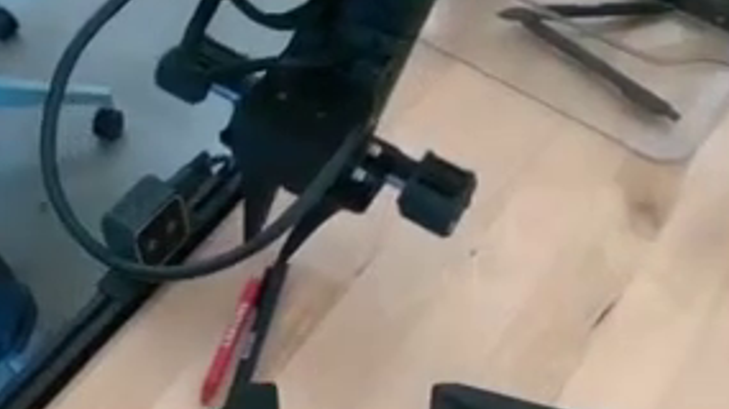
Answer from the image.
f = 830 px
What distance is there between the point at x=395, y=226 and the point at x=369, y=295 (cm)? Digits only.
5.6
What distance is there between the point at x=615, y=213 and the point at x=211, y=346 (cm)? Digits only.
28.4
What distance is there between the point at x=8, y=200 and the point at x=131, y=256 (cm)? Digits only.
102.3
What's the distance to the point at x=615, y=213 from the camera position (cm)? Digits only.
58.1
